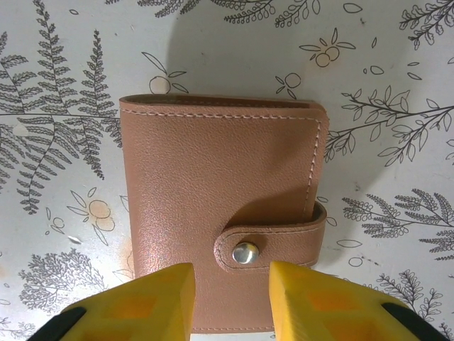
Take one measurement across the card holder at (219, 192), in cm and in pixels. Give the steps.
Actual span: about 7.6 cm
Edge pixels: (129, 212), (326, 217)
Span in the image = sqrt((326 - 129)^2 + (217 - 212)^2) = 197 px
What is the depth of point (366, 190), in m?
0.119
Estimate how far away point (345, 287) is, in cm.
7.1
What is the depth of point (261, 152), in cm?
9.3
